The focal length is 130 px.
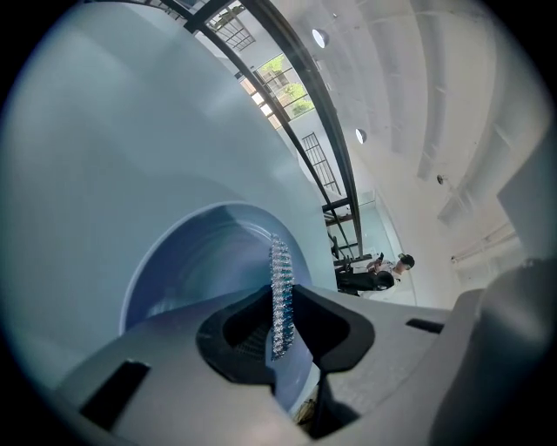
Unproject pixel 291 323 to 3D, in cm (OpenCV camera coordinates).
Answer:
(1.0, 8.2, 9.0)

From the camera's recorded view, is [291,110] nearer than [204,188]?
No

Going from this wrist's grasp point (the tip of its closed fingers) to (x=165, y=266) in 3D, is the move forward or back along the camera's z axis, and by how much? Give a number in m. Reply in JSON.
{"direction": "back", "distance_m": 0.039}

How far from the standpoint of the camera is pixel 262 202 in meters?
0.231

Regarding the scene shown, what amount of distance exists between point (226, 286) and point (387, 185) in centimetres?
529.2

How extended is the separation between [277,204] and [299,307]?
0.223 metres

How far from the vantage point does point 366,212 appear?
200.63 inches

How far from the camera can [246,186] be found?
0.202m

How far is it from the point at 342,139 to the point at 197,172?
73.5 cm

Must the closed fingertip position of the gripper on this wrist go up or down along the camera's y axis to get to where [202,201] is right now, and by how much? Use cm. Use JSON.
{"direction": "up", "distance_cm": 7.4}

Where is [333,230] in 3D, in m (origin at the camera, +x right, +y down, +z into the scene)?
(2.068, 0.340, 4.841)

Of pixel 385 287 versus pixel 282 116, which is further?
pixel 385 287

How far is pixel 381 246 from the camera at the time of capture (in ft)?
14.859

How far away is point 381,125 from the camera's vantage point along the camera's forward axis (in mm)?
3434

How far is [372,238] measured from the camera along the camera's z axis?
15.702ft

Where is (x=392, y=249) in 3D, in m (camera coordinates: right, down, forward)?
(4.515, 1.130, 4.303)

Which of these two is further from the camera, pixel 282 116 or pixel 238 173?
pixel 282 116

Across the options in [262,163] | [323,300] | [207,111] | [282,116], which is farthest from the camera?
[282,116]

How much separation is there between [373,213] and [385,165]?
6.689 ft

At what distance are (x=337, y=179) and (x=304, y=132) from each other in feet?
11.052

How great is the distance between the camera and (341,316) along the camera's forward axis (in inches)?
2.18

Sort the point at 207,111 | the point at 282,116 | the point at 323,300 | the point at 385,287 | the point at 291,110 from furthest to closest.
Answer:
1. the point at 291,110
2. the point at 385,287
3. the point at 282,116
4. the point at 207,111
5. the point at 323,300

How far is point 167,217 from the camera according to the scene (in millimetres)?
88

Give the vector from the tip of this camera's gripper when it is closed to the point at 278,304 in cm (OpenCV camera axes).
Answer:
(-0.9, 0.9, -2.0)

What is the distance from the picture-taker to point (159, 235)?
0.259 ft

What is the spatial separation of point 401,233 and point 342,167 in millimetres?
4071

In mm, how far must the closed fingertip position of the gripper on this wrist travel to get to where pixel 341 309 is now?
56
